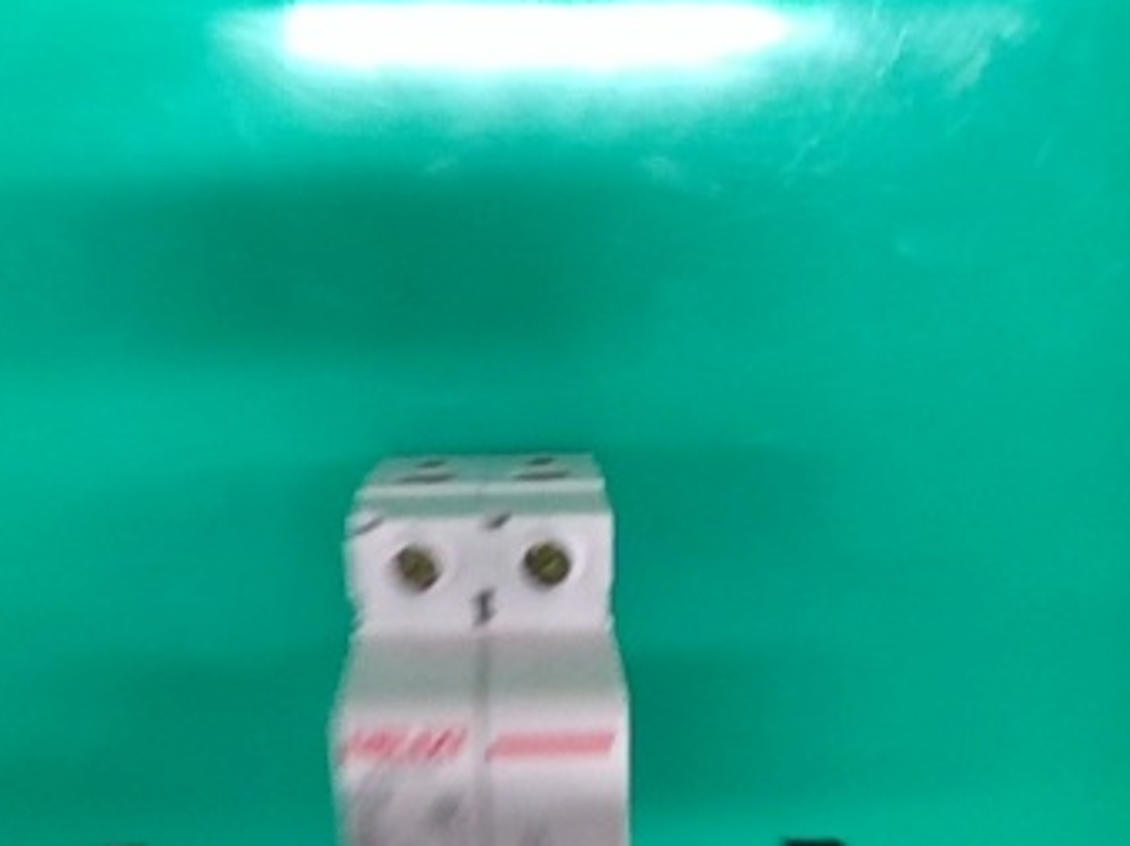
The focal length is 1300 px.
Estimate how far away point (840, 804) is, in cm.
23.5
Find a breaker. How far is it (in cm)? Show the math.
Location: (479, 760)
Edges: (335, 757), (630, 757)
Apparent size = 630 - 335 = 295 px
Physical size: about 3.7 cm
Depth = focal length * physical size / apparent size = 1300 * 3.7 / 295 = 16.3 cm
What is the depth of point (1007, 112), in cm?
20.7
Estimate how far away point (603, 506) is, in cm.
18.6
